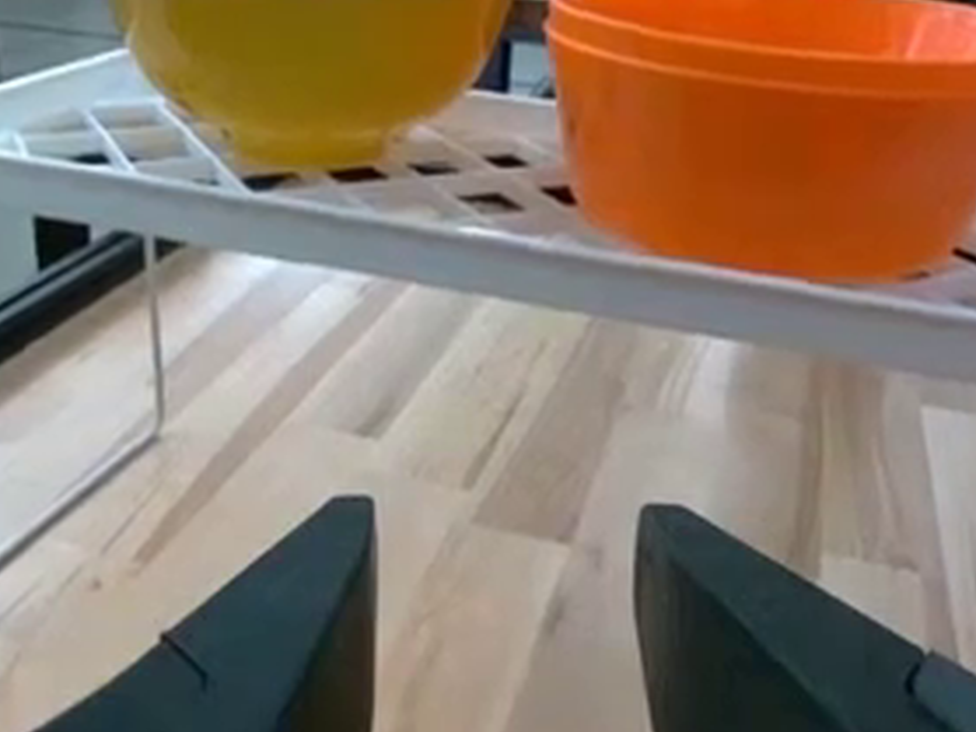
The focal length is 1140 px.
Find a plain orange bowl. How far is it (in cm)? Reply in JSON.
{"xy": [753, 176], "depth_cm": 24.3}
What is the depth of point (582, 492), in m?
0.45
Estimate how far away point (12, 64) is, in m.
3.60
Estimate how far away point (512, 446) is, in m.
0.48
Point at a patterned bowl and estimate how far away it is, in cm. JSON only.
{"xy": [313, 33], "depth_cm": 27.7}
